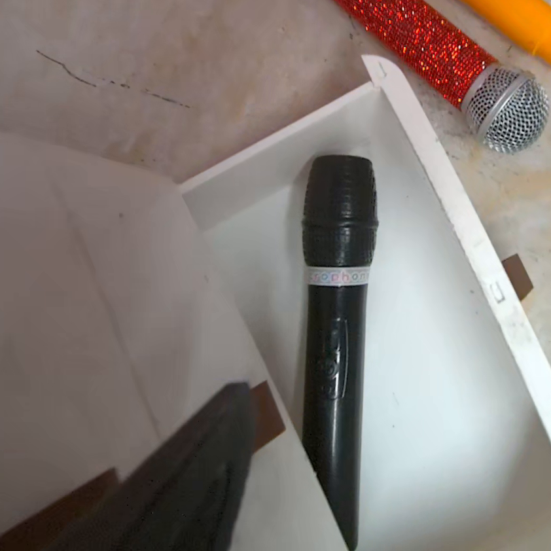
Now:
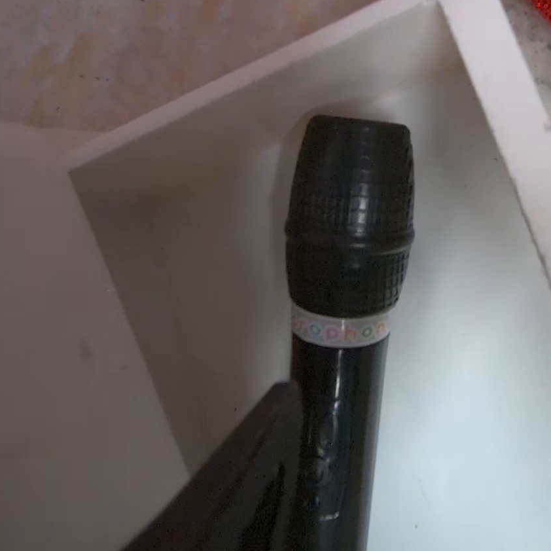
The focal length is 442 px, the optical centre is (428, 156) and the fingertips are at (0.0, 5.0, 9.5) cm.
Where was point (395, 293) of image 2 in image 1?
[370, 255]
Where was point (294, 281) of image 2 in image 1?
[310, 252]
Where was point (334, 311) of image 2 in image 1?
[335, 264]
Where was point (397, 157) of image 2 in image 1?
[365, 174]
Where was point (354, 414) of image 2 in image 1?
[349, 331]
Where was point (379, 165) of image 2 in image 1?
[356, 178]
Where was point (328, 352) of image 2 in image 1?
[332, 291]
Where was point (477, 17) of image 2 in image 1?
[403, 97]
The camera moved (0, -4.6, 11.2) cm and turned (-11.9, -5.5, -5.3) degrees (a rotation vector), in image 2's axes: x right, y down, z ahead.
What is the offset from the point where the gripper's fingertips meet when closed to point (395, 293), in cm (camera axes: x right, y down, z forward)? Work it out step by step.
In image 1: (370, 255)
Lens distortion: small
Without the rotation = (370, 255) rotated by (11.9, 5.5, 5.3) degrees = (409, 158)
Shift in y = 158 - 293 = -135 px
Pixels from centre = 158 - 156 = 2 px
Depth = (focal length × move down - pixels from centre × move ahead) / shift = (442 × (-4.6) - 2 × 11.2) / (-135) = (-2033.2 - 22.4) / (-135) = -2055.6 / (-135) = 15.2 cm
Right of the camera ≈ -1.1 cm
Down from the camera ≈ 4.4 cm
Offset = (right, down, depth) - fingertips = (-1.1, 4.4, 15.2) - (0.0, 5.0, 9.5) = (-1.1, -0.6, 5.7) cm
Between the fingers? no
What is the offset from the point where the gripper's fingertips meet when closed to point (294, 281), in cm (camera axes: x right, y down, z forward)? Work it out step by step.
In image 1: (310, 252)
Lens distortion: small
Without the rotation = (310, 252) rotated by (11.9, 5.5, 5.3) degrees = (353, 149)
Shift in y = 149 - 281 = -132 px
Pixels from centre = 149 - 156 = -7 px
Depth = (focal length × move down - pixels from centre × move ahead) / shift = (442 × (-4.6) - (-7) × 11.2) / (-132) = (-2033.2 - (-78.4)) / (-132) = -1954.8 / (-132) = 14.8 cm
Right of the camera ≈ -4.5 cm
Down from the camera ≈ 3.9 cm
Offset = (right, down, depth) - fingertips = (-4.5, 3.9, 14.8) - (0.0, 5.0, 9.5) = (-4.5, -1.1, 5.3) cm
Between the fingers? no
